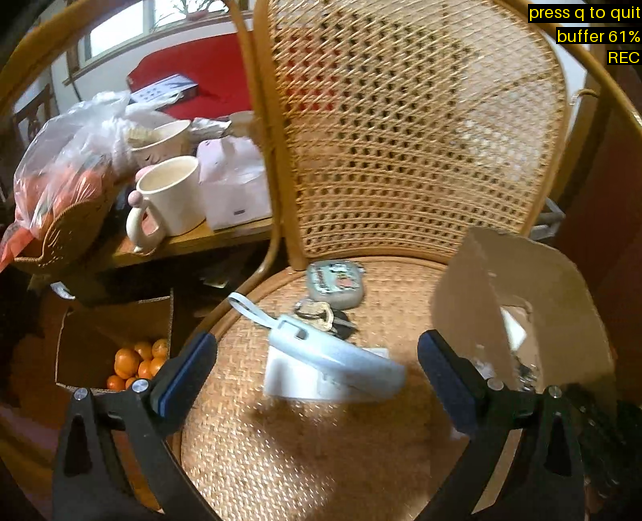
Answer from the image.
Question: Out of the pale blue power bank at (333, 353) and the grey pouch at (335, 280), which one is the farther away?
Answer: the grey pouch

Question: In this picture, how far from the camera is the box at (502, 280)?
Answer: 22.8cm

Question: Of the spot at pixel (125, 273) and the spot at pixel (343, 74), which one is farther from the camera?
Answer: the spot at pixel (125, 273)

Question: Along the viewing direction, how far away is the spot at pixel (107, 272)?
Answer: 36.3cm

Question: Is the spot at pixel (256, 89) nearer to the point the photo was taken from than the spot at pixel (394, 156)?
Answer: yes

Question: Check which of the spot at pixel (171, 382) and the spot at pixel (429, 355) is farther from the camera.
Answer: the spot at pixel (429, 355)

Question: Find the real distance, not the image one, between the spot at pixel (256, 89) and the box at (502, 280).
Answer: 32.5cm

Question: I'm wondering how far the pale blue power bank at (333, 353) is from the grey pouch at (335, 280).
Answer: 8.4cm

